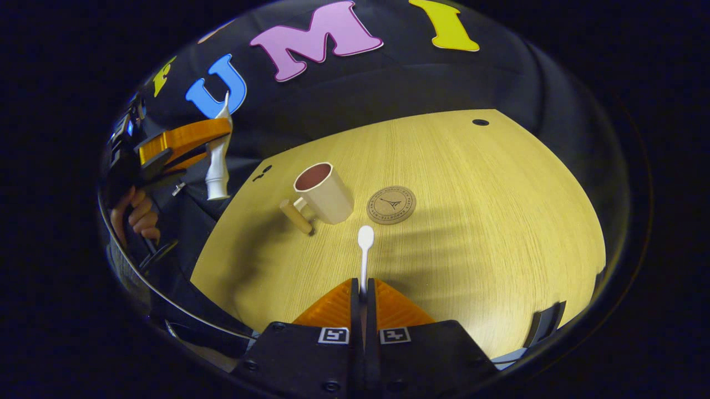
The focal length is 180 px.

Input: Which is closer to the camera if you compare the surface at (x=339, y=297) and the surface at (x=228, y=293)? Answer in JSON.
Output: {"value": "surface at (x=339, y=297)"}
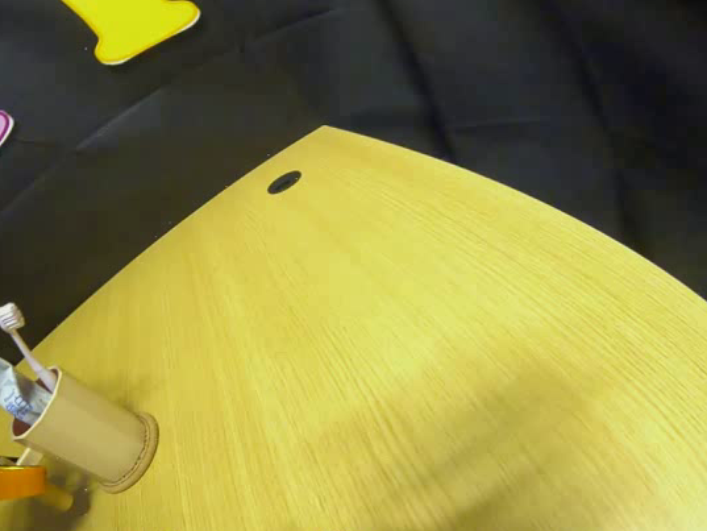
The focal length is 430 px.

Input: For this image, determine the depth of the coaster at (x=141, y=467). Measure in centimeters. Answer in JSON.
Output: {"value_cm": 26.6}
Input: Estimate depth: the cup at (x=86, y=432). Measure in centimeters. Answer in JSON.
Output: {"value_cm": 24.6}
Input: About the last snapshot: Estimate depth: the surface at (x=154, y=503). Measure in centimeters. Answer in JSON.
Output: {"value_cm": 23.4}
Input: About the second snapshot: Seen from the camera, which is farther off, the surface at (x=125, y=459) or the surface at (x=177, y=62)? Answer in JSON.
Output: {"value": "surface at (x=177, y=62)"}
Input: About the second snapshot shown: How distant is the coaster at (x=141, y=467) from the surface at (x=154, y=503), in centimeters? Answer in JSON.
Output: {"value_cm": 4.4}
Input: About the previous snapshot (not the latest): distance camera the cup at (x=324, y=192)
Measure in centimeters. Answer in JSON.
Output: {"value_cm": 28.1}
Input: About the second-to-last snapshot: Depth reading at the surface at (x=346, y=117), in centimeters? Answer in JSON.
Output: {"value_cm": 59.9}
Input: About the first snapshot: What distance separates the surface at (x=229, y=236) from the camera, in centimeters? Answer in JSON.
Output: {"value_cm": 47.6}
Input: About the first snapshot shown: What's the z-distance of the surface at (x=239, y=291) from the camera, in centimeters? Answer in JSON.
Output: {"value_cm": 30.1}
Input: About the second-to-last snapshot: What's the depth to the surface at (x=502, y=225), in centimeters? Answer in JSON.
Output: {"value_cm": 19.6}
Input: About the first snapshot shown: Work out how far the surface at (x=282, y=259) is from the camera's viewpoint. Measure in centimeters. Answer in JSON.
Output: {"value_cm": 32.7}
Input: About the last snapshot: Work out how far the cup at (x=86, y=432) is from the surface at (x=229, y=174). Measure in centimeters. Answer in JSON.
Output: {"value_cm": 53.7}
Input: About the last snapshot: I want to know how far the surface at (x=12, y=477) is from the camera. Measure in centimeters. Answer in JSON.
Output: {"value_cm": 20.2}
